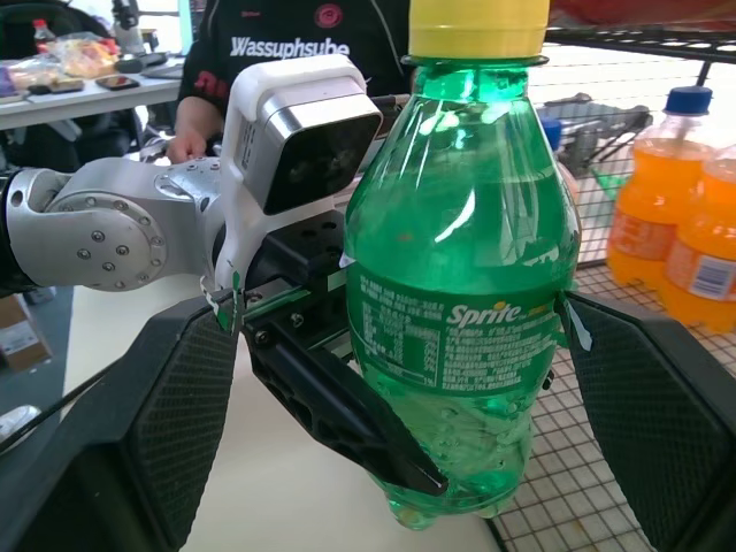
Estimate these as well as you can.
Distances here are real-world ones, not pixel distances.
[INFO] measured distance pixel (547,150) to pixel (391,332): 58 millimetres
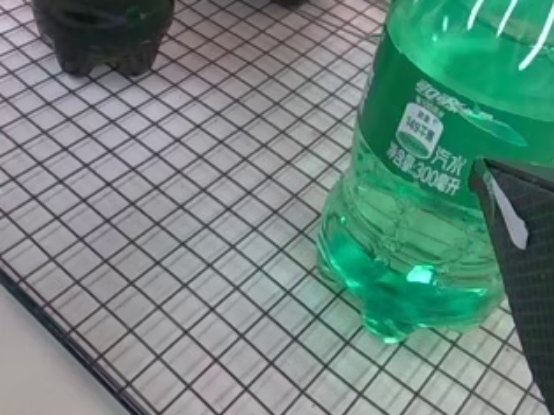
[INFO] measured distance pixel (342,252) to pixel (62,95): 137 millimetres
